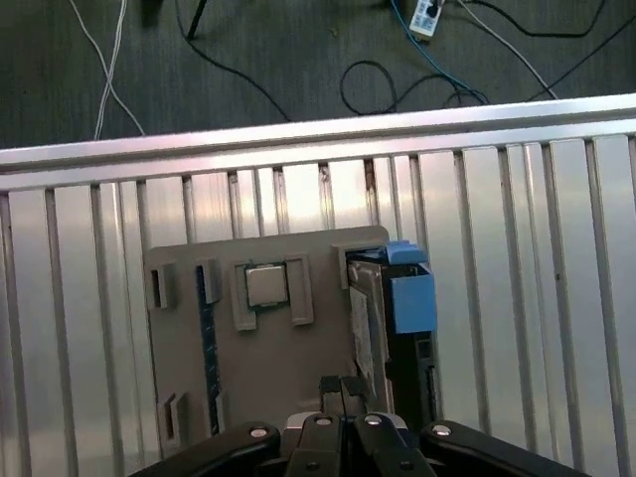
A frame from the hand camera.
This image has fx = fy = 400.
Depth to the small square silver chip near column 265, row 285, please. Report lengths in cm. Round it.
32
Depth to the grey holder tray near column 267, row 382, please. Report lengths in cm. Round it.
33
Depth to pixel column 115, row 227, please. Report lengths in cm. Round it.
34
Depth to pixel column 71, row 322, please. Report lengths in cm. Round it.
34
